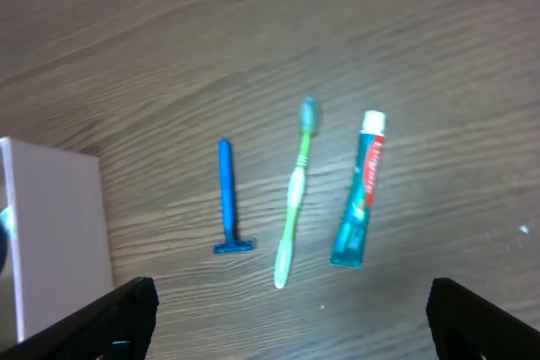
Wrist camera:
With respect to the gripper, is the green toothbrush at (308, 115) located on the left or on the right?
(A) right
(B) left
(A) right
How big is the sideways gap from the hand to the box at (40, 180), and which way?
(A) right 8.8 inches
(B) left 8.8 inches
(B) left 8.8 inches
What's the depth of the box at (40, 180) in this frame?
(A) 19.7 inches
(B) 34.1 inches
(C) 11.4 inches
(C) 11.4 inches
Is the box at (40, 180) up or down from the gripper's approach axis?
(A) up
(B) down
(B) down
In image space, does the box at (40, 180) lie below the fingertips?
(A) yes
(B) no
(B) no
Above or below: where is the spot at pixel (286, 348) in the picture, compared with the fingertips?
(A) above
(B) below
(B) below
